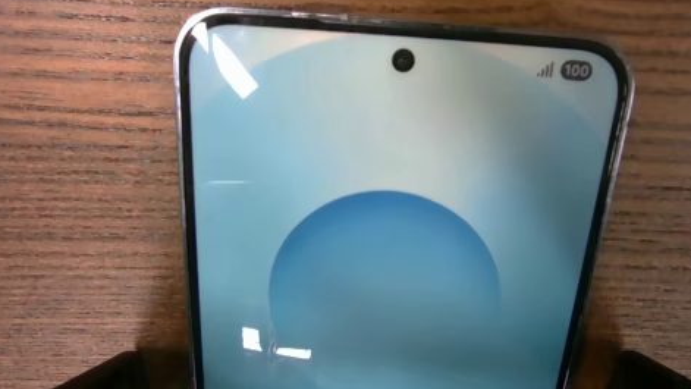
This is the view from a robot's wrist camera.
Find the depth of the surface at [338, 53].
Roughly 3.1in from the viewpoint.
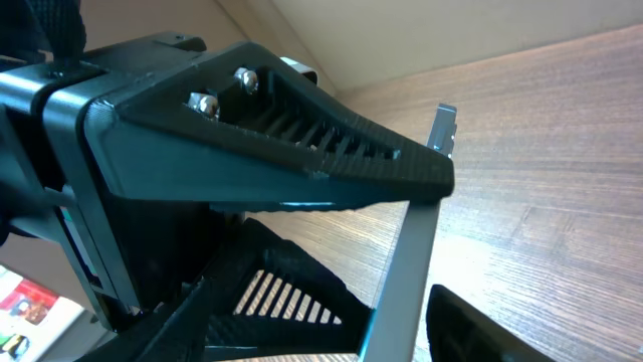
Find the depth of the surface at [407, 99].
Roughly 24.8in from the viewpoint.
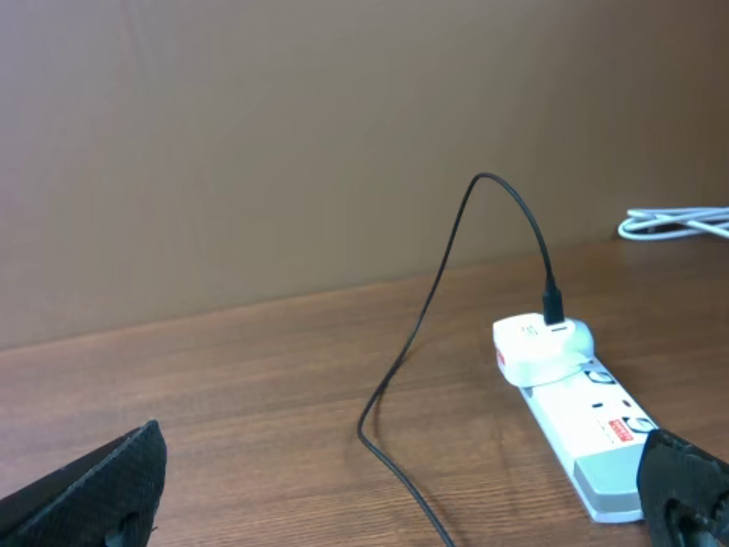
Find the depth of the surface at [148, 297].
Roughly 25.6in from the viewpoint.
